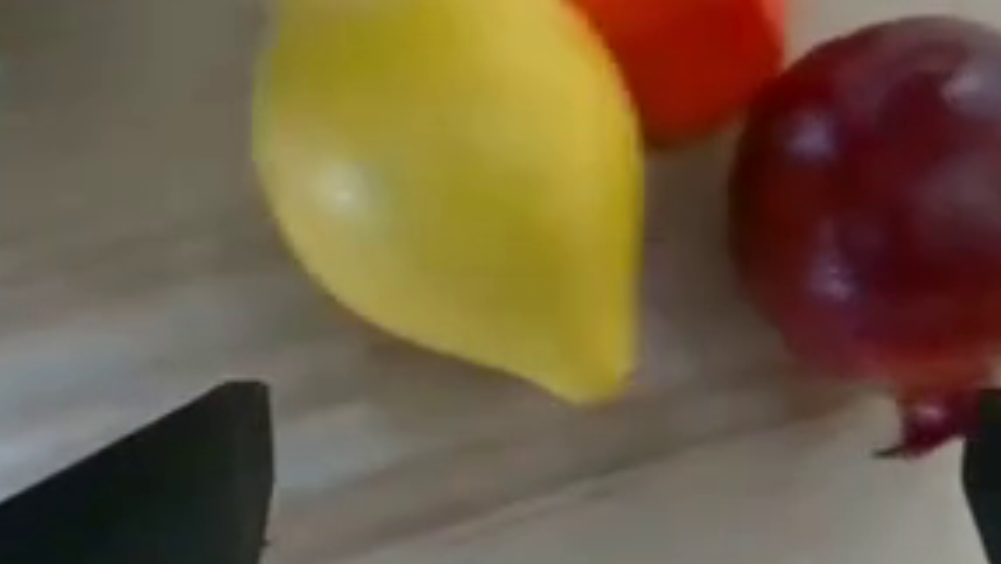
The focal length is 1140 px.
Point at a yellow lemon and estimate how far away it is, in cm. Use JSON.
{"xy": [446, 120], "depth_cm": 13.2}
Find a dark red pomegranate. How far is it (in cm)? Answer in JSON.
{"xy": [929, 201], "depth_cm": 13.3}
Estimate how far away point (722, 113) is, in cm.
15.5
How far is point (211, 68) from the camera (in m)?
0.164
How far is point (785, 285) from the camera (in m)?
0.145
